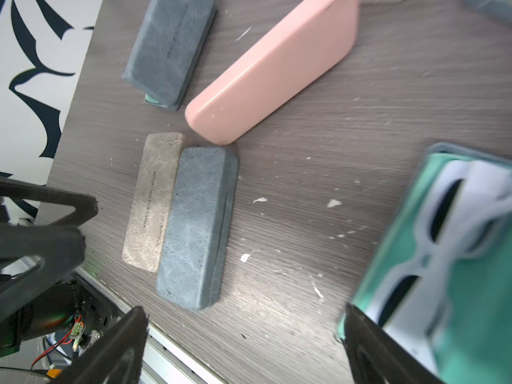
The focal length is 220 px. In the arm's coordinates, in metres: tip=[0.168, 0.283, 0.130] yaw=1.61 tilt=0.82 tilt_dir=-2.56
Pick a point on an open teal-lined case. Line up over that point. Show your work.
Open teal-lined case: pixel (504, 307)
Where the gripper would land: (314, 278)
Gap right in the picture: about 0.112 m
Gap up in the picture: about -0.002 m
Picture right, in the arm's axes = (cos(yaw), sin(yaw)) = (cos(1.61), sin(1.61)) = (-0.039, 0.999)
Picture up, in the arm's axes = (-sin(yaw), cos(yaw)) = (-0.999, -0.039)
Move = gap right * picture right + gap up * picture up = 0.112 * (-0.039, 0.999) + (-0.002) * (-0.999, -0.039) = (-0.002, 0.112) m
Goal = tip + move = (0.168, 0.283) + (-0.002, 0.112) = (0.166, 0.395) m
Distance to move = sqrt((-0.002)^2 + 0.112^2) = 0.112 m
Already lined up (within 0.02 m)? 0.112 >= 0.02, so no
